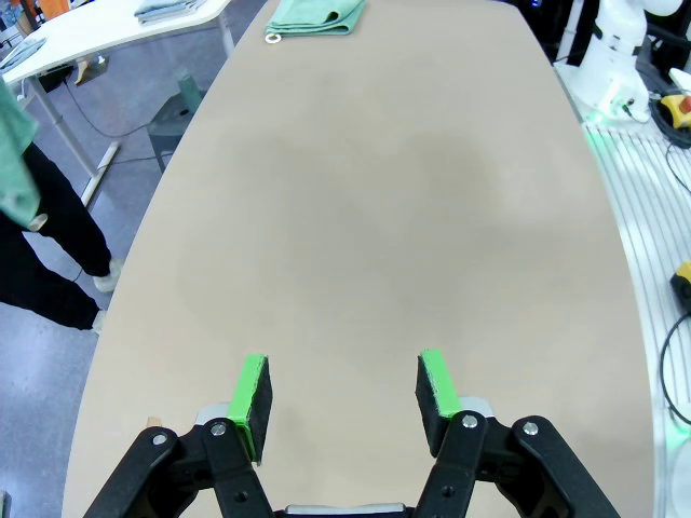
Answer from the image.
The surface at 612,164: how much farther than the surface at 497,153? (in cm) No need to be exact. 17 centimetres, approximately.
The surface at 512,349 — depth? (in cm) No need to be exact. I'd estimate 34 centimetres.
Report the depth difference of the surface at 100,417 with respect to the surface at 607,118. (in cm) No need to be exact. -35 centimetres, approximately.
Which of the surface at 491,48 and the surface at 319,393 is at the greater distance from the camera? It's the surface at 491,48.
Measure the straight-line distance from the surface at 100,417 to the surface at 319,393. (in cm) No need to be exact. 23 centimetres or so.
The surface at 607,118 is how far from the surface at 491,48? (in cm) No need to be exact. roughly 33 centimetres
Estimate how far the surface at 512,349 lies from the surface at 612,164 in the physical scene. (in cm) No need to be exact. Approximately 55 centimetres.
